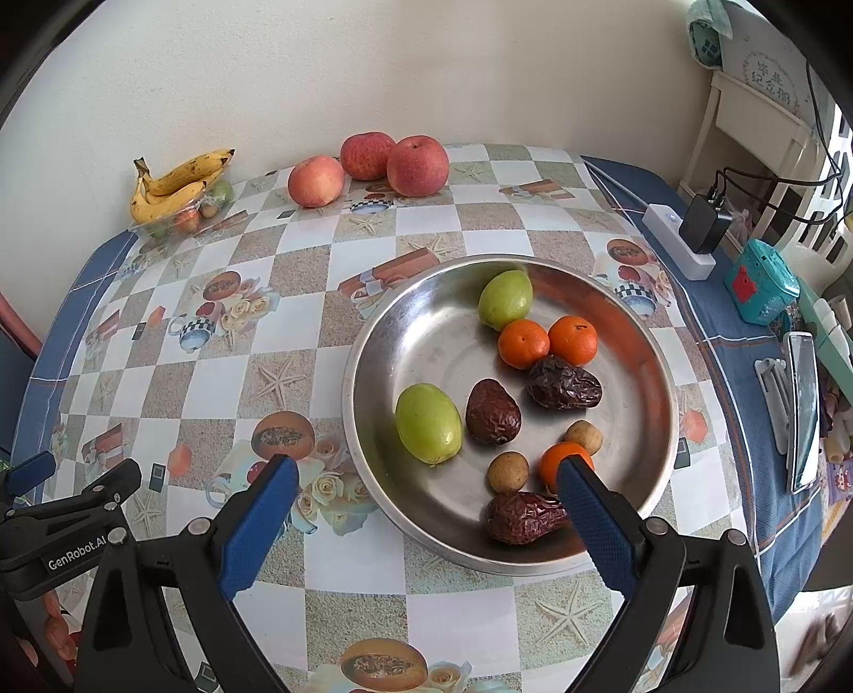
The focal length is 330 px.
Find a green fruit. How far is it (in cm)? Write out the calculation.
Pixel: (427, 419)
Edges: (412, 385), (444, 460)
Size in the image = sqrt((444 - 412)^2 + (460 - 385)^2) = 82 px
Physical size ≈ 4.9 cm
Depth = focal length * physical size / size in the image = 330 * 4.9 / 82 = 19.7 cm
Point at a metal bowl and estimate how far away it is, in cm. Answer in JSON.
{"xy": [425, 333], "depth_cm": 24.9}
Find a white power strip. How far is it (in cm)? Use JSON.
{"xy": [661, 220], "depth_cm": 29.6}
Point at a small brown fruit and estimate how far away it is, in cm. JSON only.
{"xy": [507, 472], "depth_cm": 17.9}
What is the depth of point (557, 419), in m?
0.213
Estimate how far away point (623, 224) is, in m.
0.307
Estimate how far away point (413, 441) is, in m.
0.185
